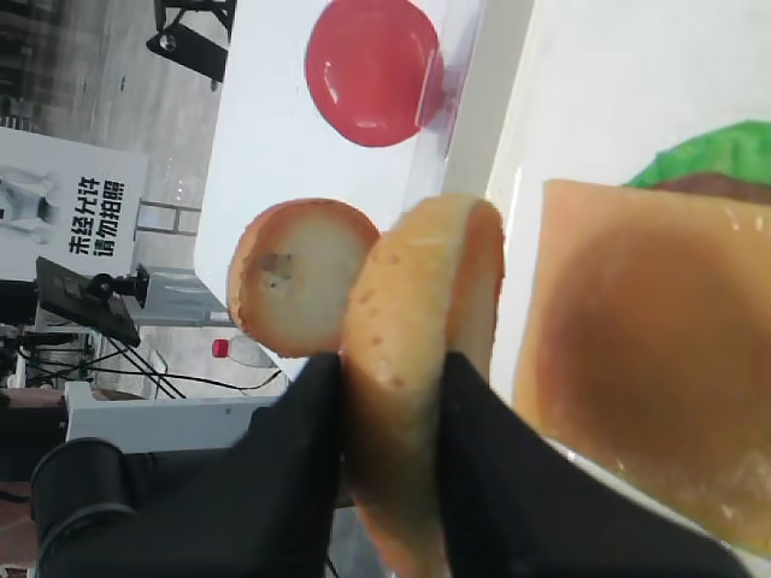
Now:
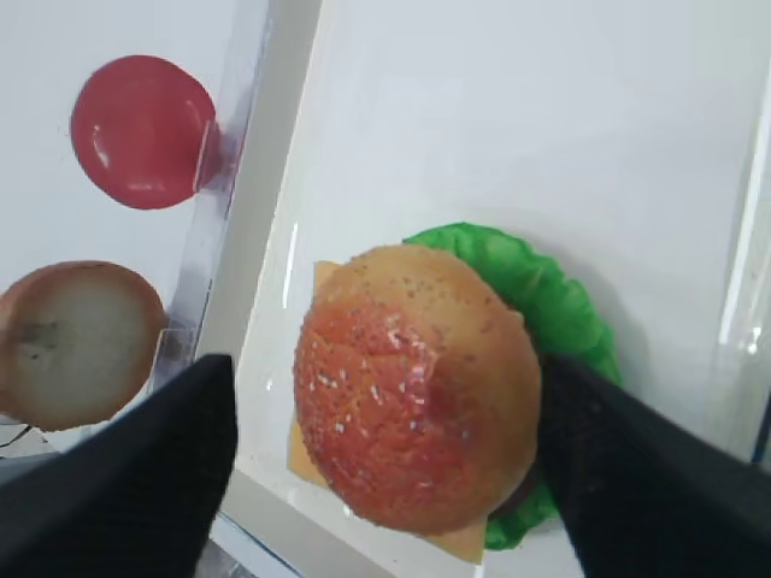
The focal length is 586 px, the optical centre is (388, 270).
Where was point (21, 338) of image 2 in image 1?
[262, 267]
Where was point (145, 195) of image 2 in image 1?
[370, 133]
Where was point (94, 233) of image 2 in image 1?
[325, 183]
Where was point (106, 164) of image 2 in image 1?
[336, 100]
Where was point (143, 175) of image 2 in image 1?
[369, 112]
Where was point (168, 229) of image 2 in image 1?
[389, 174]
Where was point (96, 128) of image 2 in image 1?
[328, 64]
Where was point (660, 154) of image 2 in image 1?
out of view
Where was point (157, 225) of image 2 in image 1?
[380, 171]
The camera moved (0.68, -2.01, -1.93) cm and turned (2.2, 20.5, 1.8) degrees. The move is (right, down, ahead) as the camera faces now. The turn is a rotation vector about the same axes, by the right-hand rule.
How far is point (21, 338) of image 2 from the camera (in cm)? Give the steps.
Match in image 1: (262, 267)
Lens distortion: small
Without the rotation = (262, 267) rotated by (-2.2, -20.5, -1.8) degrees = (13, 299)
Shift in y = 299 - 338 = -39 px
Pixels from centre = 299 - 270 = 29 px
Depth = (focal length * move down - pixels from centre * move ahead) / shift = (586 * (-2.01) - 29 * (-1.93)) / (-39) = (-1177.86 - (-55.97)) / (-39) = -1121.89 / (-39) = 28.8 cm
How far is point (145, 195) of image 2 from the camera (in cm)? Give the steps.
Match in image 1: (370, 133)
Lens distortion: small
Without the rotation = (370, 133) rotated by (-2.2, -20.5, -1.8) degrees = (145, 151)
Shift in y = 151 - 195 = -44 px
Pixels from centre = 151 - 270 = -119 px
Depth = (focal length * move down - pixels from centre * move ahead) / shift = (586 * (-2.01) - (-119) * (-1.93)) / (-44) = (-1177.86 - 229.67) / (-44) = -1407.53 / (-44) = 32.0 cm
